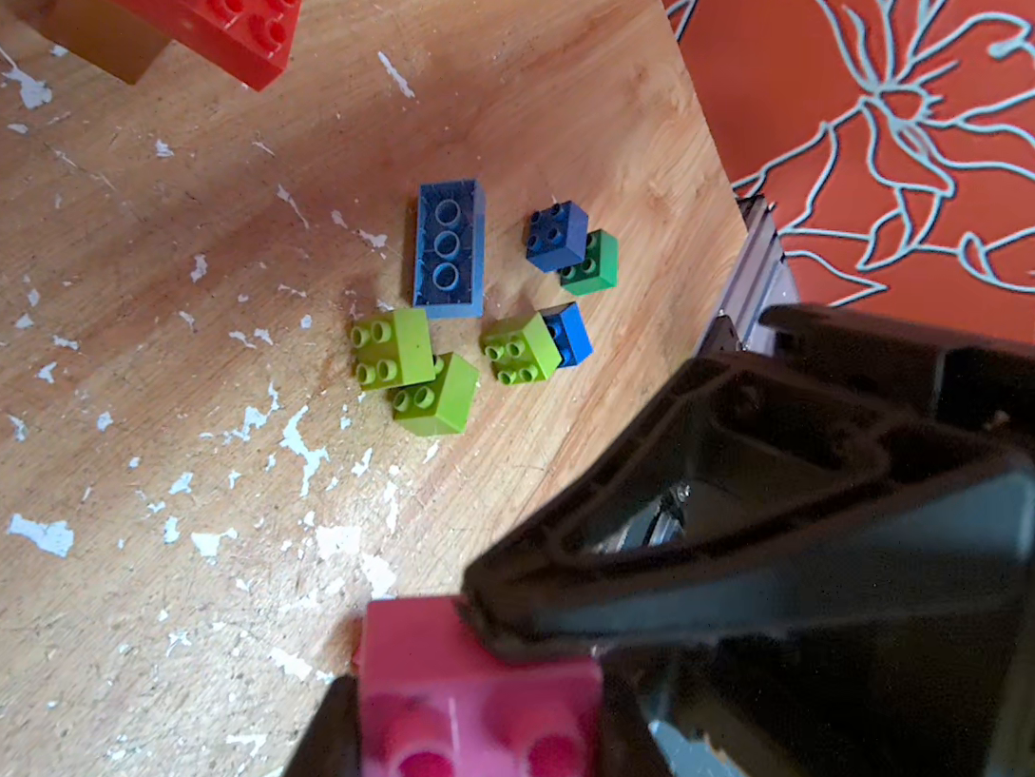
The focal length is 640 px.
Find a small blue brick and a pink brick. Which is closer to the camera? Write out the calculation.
Small blue brick: pixel (450, 204), depth ~ 32.7 cm
Pink brick: pixel (476, 731), depth ~ 8.2 cm
Compare the depths: 8.2 < 32.7
Closer: pink brick
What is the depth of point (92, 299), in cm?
22.4
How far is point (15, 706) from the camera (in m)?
0.194
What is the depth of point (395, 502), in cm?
30.6
